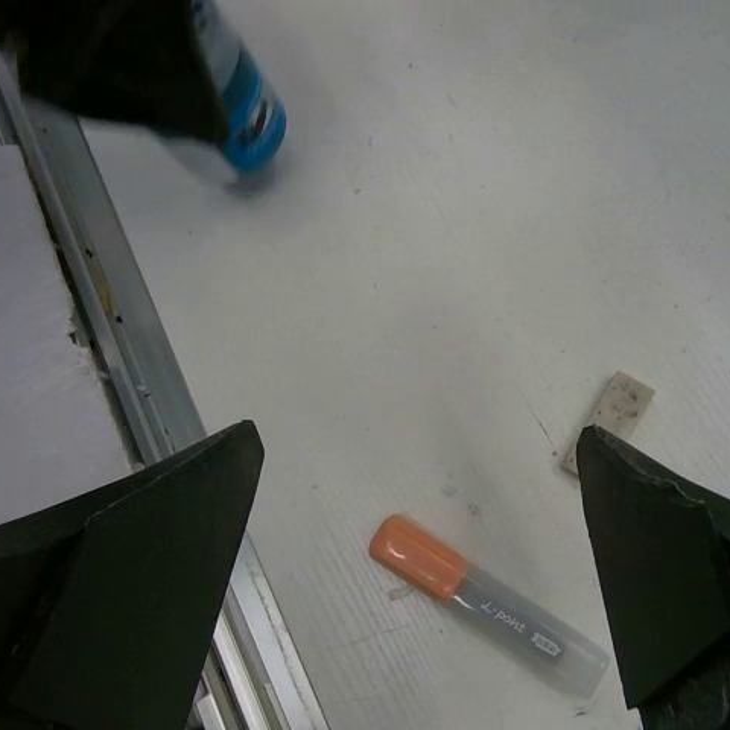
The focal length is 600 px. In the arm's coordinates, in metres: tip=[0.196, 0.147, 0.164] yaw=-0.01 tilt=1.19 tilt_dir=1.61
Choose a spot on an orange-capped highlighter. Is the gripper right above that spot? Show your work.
Orange-capped highlighter: at (423, 561)
Where the gripper would land: (460, 497)
Gap right in the picture ≈ -0.017 m
Gap up in the picture ≈ -0.030 m
Picture right, in the arm's axes = (cos(yaw), sin(yaw)) = (cos(-0.01), sin(-0.01)) = (1.000, -0.010)
Picture up, in the arm's axes = (-sin(yaw), cos(yaw)) = (0.010, 1.000)
Move = gap right × picture right + gap up × picture up = -0.017 × (1.000, -0.010) + (-0.030) × (0.010, 1.000) = (-0.017, -0.030) m
Target = tip + move = (0.196, 0.147) + (-0.017, -0.030) = (0.179, 0.117) m
Length of the move = √((-0.017)² + (-0.030)²) = 0.034 m
Lined up (within 0.02 m)? 0.034 ≥ 0.02, so no
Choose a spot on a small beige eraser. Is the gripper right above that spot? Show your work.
Small beige eraser: at (622, 403)
Where the gripper would land: (460, 497)
Gap right in the picture ≈ 0.078 m
Gap up in the picture ≈ 0.043 m
Picture right, in the arm's axes = (cos(yaw), sin(yaw)) = (cos(-0.01), sin(-0.01)) = (1.000, -0.010)
Picture up, in the arm's axes = (-sin(yaw), cos(yaw)) = (0.010, 1.000)
Move = gap right × picture right + gap up × picture up = 0.078 × (1.000, -0.010) + 0.043 × (0.010, 1.000) = (0.078, 0.042) m
Target = tip + move = (0.196, 0.147) + (0.078, 0.042) = (0.274, 0.189) m
Length of the move = √(0.078² + 0.042²) = 0.089 m
Lined up (within 0.02 m)? 0.089 ≥ 0.02, so no
